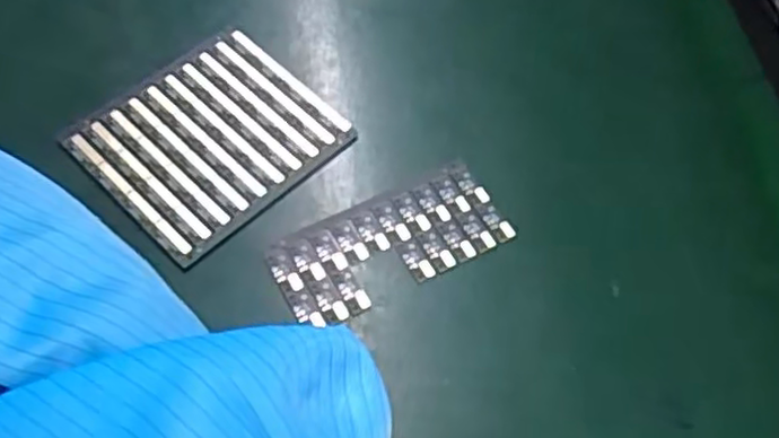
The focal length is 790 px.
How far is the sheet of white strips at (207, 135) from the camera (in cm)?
35.3
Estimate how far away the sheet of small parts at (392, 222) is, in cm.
33.3
